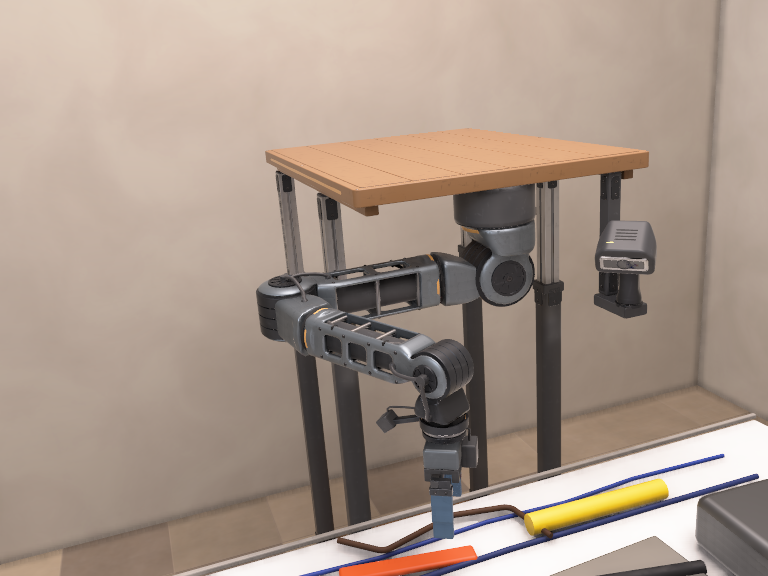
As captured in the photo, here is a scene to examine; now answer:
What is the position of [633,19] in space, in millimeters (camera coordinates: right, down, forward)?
(934, -1005, 2704)

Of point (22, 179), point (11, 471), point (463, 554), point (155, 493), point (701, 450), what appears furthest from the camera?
point (155, 493)

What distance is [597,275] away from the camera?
2.950m

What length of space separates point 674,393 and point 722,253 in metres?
0.663

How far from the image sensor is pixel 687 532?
117.6 cm

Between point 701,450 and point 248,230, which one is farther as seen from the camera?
point 248,230

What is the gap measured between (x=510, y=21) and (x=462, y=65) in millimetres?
235

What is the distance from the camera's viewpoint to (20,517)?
7.870ft

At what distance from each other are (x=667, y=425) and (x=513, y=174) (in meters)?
2.106

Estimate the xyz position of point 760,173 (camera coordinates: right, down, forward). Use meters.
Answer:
(1.446, -0.440, 2.774)

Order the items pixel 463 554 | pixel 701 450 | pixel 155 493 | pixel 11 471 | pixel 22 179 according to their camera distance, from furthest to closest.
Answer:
pixel 155 493 > pixel 11 471 > pixel 22 179 > pixel 701 450 > pixel 463 554

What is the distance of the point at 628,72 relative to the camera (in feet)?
9.039

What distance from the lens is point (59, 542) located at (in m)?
2.466

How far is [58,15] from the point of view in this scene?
206.7 cm

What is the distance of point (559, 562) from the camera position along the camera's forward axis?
113.0 cm

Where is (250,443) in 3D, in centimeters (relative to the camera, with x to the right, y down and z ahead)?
(-48.3, 56.3, 261.4)

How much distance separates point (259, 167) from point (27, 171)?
69.0cm

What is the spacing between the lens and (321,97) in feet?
7.816

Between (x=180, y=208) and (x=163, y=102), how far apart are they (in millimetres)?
331

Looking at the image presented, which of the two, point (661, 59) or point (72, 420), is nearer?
point (72, 420)

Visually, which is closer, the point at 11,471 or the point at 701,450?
the point at 701,450

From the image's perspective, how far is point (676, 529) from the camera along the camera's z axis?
3.889 ft

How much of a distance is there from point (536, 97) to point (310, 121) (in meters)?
0.856
